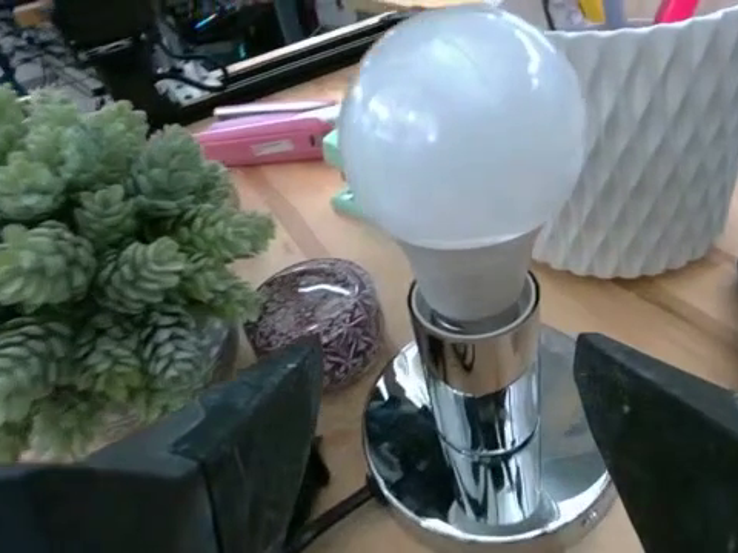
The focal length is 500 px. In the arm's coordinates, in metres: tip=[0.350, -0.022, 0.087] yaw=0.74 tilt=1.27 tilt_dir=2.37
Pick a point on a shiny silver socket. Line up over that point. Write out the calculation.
Shiny silver socket: pixel (474, 361)
Spot straight below the gripper: (493, 514)
Offset right in the picture ≈ 0.002 m
Offset up in the picture ≈ 0.011 m
Picture right, in the arm's axes = (cos(yaw), sin(yaw)) = (cos(0.74), sin(0.74)) = (0.738, 0.674)
Picture up, in the arm's axes = (-sin(yaw), cos(yaw)) = (-0.674, 0.738)
Move = offset right × picture right + offset up × picture up = 0.002 × (0.738, 0.674) + 0.011 × (-0.674, 0.738) = (-0.006, 0.009) m
Goal = tip + move = (0.350, -0.022) + (-0.006, 0.009) = (0.344, -0.013) m
Length of the move = √((-0.006)² + 0.009²) = 0.011 m
Lined up before moving (within 0.02 m)? 0.011 < 0.02, so yes
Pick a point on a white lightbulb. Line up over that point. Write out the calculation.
White lightbulb: pixel (465, 131)
Spot straight below the gripper: (493, 514)
Offset right in the picture ≈ 0.009 m (measured parallel to the ground, though from here the point appears left of the landing spot)
Offset up in the picture ≈ 0.012 m
Picture right, in the arm's axes = (cos(yaw), sin(yaw)) = (cos(0.74), sin(0.74)) = (0.738, 0.674)
Picture up, in the arm's axes = (-sin(yaw), cos(yaw)) = (-0.674, 0.738)
Move = offset right × picture right + offset up × picture up = 0.009 × (0.738, 0.674) + 0.012 × (-0.674, 0.738) = (-0.001, 0.015) m
Goal = tip + move = (0.350, -0.022) + (-0.001, 0.015) = (0.349, -0.007) m
Length of the move = √((-0.001)² + 0.015²) = 0.015 m
Lined up before moving (within 0.02 m)? 0.015 < 0.02, so yes
